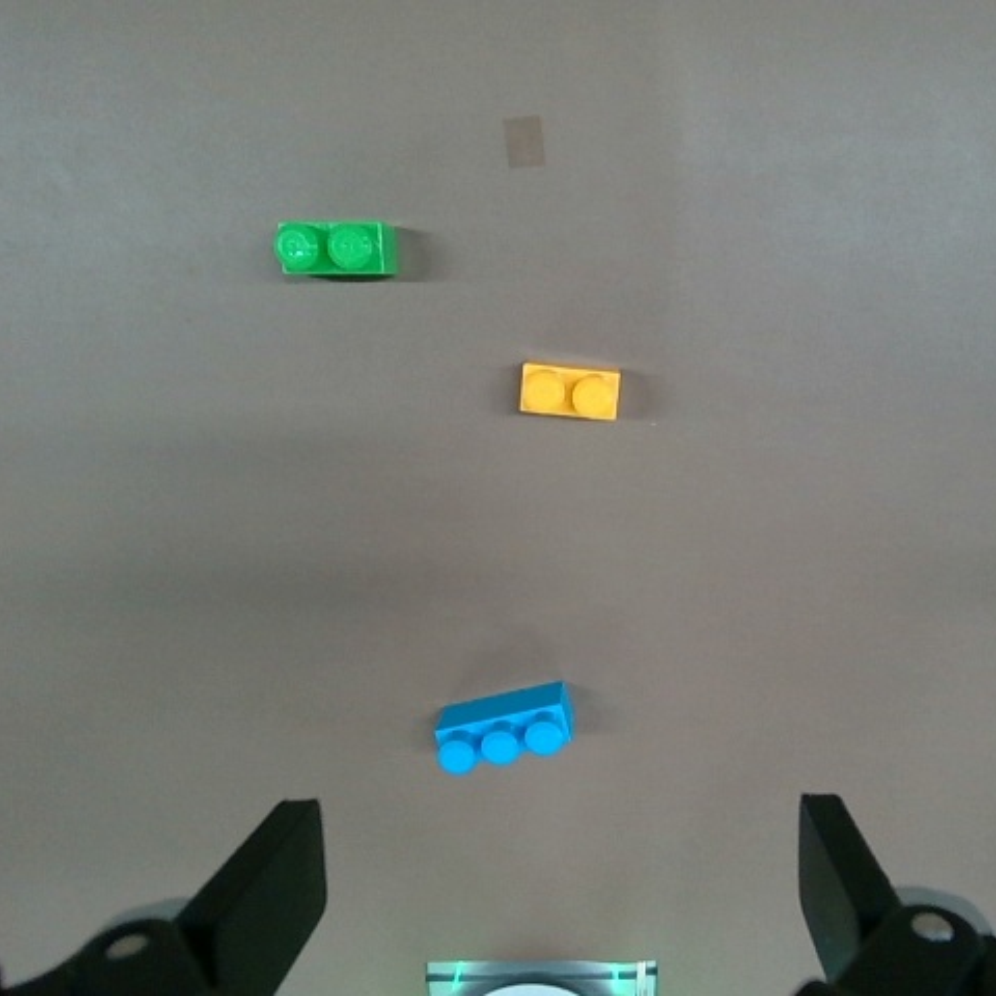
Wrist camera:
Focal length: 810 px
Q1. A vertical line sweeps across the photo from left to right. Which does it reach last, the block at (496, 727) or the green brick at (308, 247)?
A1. the block

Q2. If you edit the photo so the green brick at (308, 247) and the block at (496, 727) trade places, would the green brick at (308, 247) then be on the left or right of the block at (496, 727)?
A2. right

